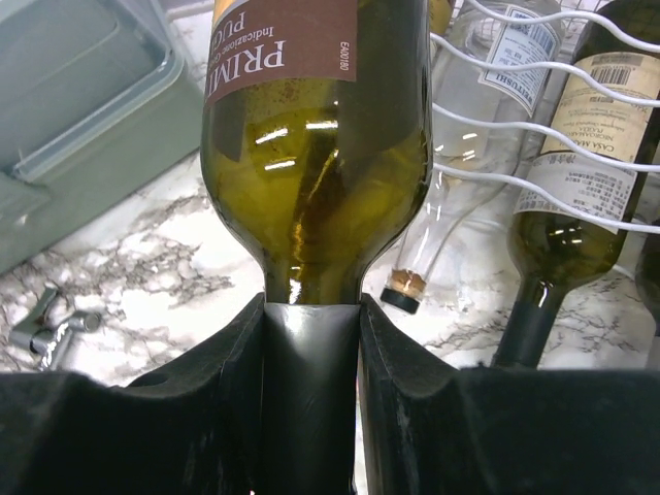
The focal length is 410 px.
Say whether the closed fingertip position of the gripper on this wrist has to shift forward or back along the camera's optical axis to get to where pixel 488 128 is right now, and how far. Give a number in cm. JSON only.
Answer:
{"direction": "forward", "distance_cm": 13.6}

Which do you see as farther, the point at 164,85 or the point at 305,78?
the point at 164,85

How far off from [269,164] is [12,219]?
1.225 ft

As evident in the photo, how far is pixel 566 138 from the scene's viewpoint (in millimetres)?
244

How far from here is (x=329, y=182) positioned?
4.06 inches

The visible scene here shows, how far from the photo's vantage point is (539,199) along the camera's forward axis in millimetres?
278

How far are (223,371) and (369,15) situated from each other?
0.096m

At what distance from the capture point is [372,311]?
0.395 feet

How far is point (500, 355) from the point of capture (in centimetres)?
28.1

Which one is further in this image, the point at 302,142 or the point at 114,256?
the point at 114,256

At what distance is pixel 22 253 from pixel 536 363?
1.654ft

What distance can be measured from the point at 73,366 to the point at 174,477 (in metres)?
0.435

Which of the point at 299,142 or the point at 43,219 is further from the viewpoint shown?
the point at 43,219

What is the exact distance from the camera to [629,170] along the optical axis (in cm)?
25.7

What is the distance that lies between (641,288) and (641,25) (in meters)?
0.185

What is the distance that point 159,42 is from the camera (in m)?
0.315

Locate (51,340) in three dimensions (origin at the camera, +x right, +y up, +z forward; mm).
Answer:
(-284, -91, 401)

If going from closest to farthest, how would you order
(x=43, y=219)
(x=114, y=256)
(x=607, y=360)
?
(x=607, y=360), (x=43, y=219), (x=114, y=256)

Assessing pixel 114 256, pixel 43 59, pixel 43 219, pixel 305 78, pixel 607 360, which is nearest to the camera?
pixel 305 78

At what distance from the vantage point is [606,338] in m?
0.313

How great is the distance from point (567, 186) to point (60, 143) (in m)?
0.387

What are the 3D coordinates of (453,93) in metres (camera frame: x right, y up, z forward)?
(0.087, 0.114, 0.293)

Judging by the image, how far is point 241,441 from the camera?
0.093m

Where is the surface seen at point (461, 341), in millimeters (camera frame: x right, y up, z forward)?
(107, -76, 336)

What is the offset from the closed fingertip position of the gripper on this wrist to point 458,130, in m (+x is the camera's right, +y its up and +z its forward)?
(0.098, 0.108, 0.147)

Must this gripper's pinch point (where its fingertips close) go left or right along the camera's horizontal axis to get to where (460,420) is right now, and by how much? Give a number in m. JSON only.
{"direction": "right", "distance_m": 0.018}

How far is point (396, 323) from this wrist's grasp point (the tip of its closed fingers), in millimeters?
216
